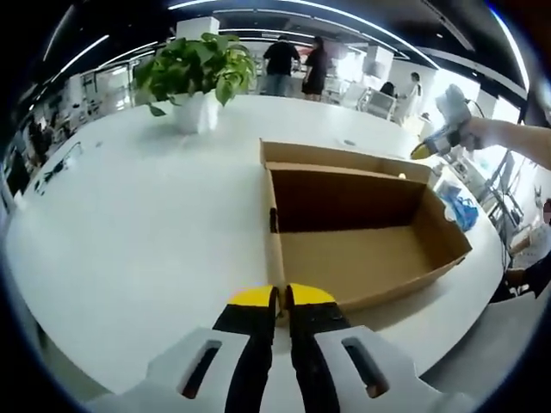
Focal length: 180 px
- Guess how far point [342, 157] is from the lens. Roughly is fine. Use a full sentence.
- Along the camera's viewing axis, point [342, 157] is 38 cm out.
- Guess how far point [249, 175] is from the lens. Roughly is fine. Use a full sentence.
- Along the camera's viewing axis, point [249, 175] is 34 cm out.
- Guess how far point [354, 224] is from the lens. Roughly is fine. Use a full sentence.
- Along the camera's viewing axis, point [354, 224] is 27 cm out.
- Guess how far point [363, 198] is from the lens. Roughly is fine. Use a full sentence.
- Along the camera's viewing axis, point [363, 198] is 25 cm out.
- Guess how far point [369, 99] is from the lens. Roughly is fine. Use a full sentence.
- Along the camera's viewing axis, point [369, 99] is 219 cm out.
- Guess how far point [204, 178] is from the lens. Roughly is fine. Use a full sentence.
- Along the camera's viewing axis, point [204, 178] is 32 cm out.
